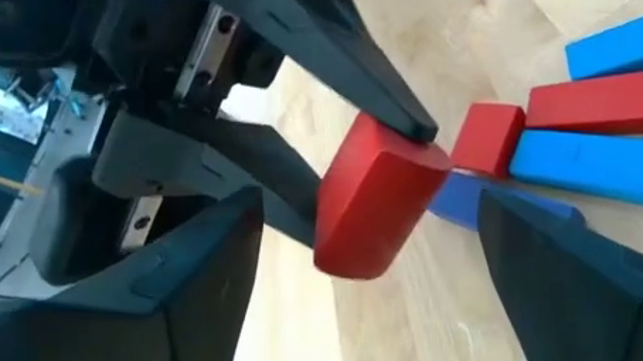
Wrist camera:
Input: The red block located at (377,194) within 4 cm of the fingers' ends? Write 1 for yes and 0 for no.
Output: 1
